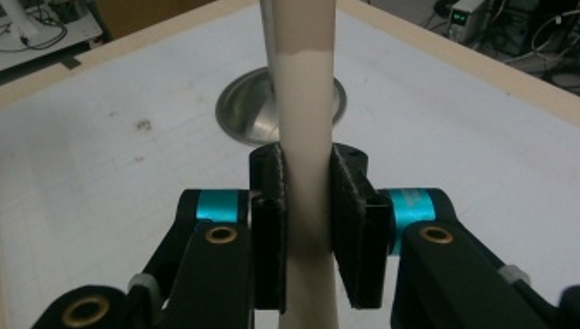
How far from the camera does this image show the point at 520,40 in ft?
4.979

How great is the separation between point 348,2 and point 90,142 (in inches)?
16.97

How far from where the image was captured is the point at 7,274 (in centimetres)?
30.1

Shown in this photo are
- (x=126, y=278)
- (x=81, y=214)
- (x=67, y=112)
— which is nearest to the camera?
(x=126, y=278)

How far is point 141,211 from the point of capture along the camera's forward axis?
1.104 feet

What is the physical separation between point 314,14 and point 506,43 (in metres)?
1.782

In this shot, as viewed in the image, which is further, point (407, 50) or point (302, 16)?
point (407, 50)

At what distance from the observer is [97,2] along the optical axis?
168.1 centimetres

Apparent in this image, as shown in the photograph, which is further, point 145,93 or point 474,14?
point 474,14

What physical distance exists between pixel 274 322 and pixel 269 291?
0.202 metres

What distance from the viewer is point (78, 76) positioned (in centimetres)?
50.5

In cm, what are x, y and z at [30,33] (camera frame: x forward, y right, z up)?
(186.9, -137.0, 69.0)

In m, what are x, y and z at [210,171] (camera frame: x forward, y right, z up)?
(0.364, -0.078, -0.007)

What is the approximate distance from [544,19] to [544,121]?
140.8 centimetres

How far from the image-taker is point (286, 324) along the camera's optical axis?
0.354 ft

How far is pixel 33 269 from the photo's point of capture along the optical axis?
0.992 ft

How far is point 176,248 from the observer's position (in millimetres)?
72

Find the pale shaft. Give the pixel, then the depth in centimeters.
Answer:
[305, 111], 8.8 centimeters
